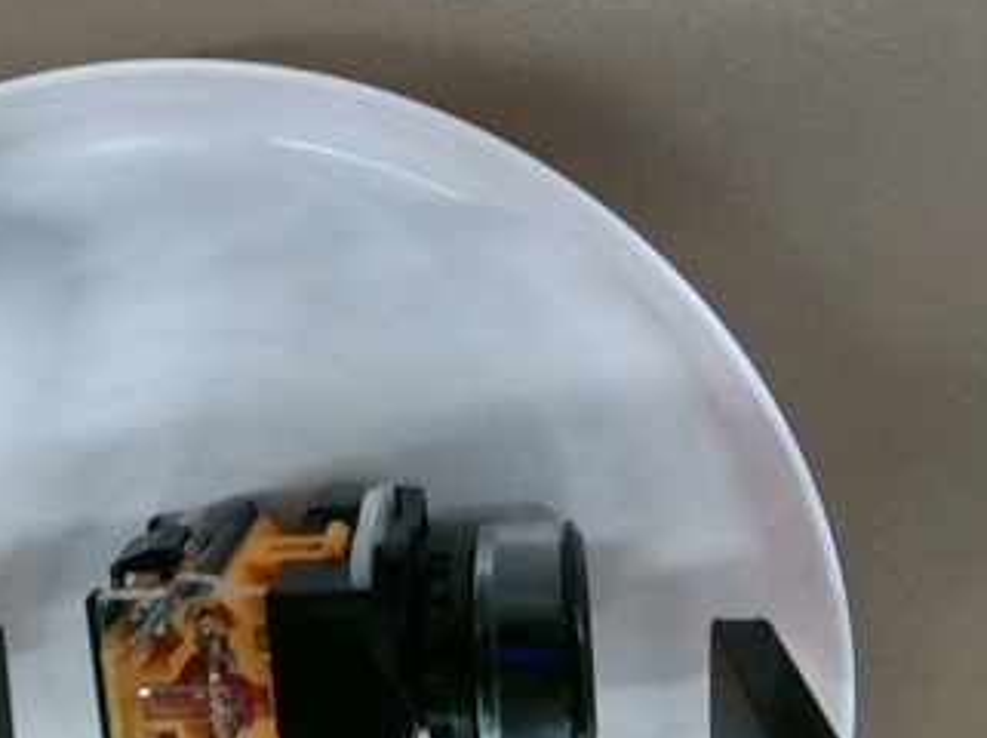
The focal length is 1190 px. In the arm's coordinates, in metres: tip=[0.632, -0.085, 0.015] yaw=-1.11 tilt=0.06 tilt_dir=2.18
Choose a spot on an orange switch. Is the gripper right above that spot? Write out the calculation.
Orange switch: at (339, 665)
Spot straight below the gripper: (359, 644)
Offset right in the image: about -0.002 m
Offset up in the image: about 0.001 m
Image right, in the arm's axes = (cos(yaw), sin(yaw)) = (cos(-1.11), sin(-1.11)) = (0.445, -0.896)
Image up, in the arm's axes = (-sin(yaw), cos(yaw)) = (0.896, 0.445)
Move = offset right * image right + offset up * image up = -0.002 * (0.445, -0.896) + 0.001 * (0.896, 0.445) = (0.000, 0.002) m
New position = tip + move = (0.632, -0.085) + (0.000, 0.002) = (0.632, -0.083) m
Distance to move = sqrt(0.000^2 + 0.002^2) = 0.002 m
Lined up (within 0.02 m)? 0.002 < 0.02, so yes
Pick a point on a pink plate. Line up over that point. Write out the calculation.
Pink plate: at (370, 269)
Spot straight below the gripper: (359, 644)
Offset right in the image: about 0.000 m
Offset up in the image: about 0.049 m
Image right, in the arm's axes = (cos(yaw), sin(yaw)) = (cos(-1.11), sin(-1.11)) = (0.445, -0.896)
Image up, in the arm's axes = (-sin(yaw), cos(yaw)) = (0.896, 0.445)
Move = offset right * image right + offset up * image up = 0.000 * (0.445, -0.896) + 0.049 * (0.896, 0.445) = (0.044, 0.022) m
New position = tip + move = (0.632, -0.085) + (0.044, 0.022) = (0.676, -0.063) m
Distance to move = sqrt(0.044^2 + 0.022^2) = 0.049 m
Already lined up (within 0.02 m)? 0.049 >= 0.02, so no
